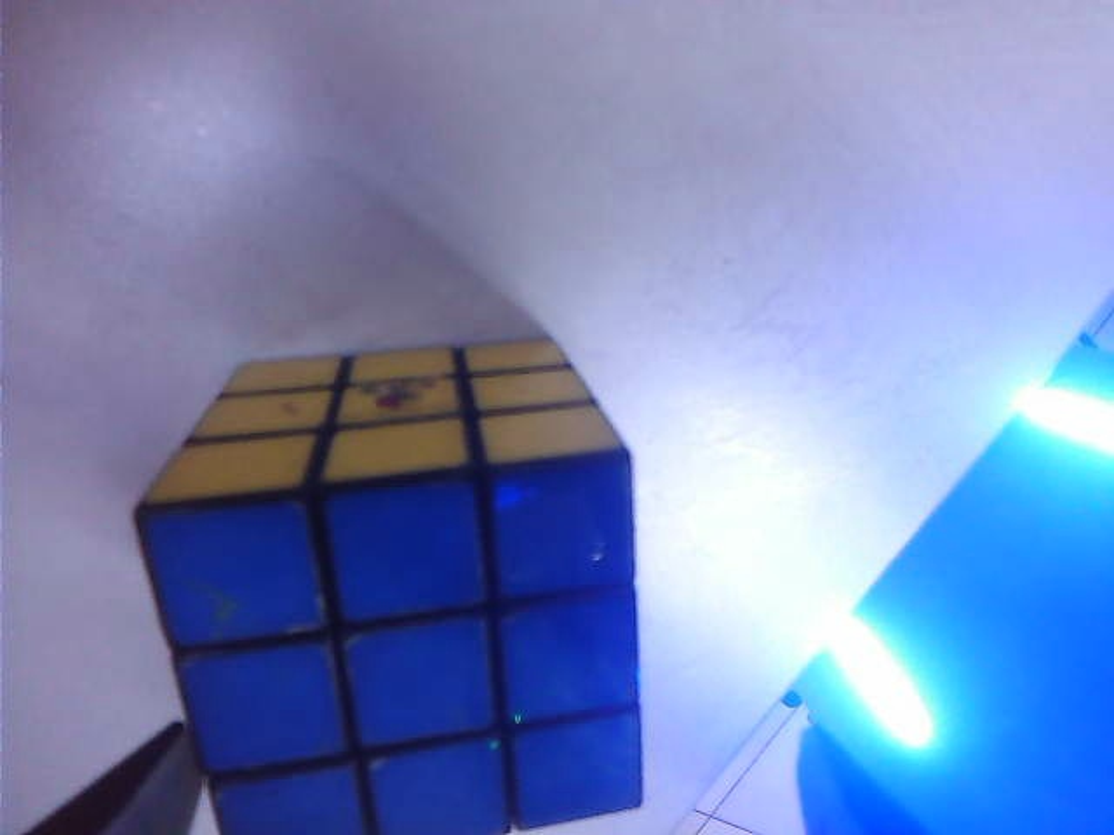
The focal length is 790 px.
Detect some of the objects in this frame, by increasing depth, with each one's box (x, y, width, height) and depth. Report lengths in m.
1. blue glossy panel: [143, 501, 181, 144], 0.093 m
2. blue glossy panel: [325, 482, 159, 137], 0.096 m
3. rubik's cube: [136, 341, 505, 494], 0.098 m
4. blue glossy panel: [493, 456, 141, 141], 0.099 m
5. blue glossy panel: [179, 644, 166, 127], 0.100 m
6. blue glossy panel: [346, 618, 148, 127], 0.103 m
7. blue glossy panel: [501, 593, 136, 131], 0.106 m
8. blue glossy panel: [367, 739, 141, 96], 0.110 m
9. blue glossy panel: [513, 713, 129, 113], 0.113 m

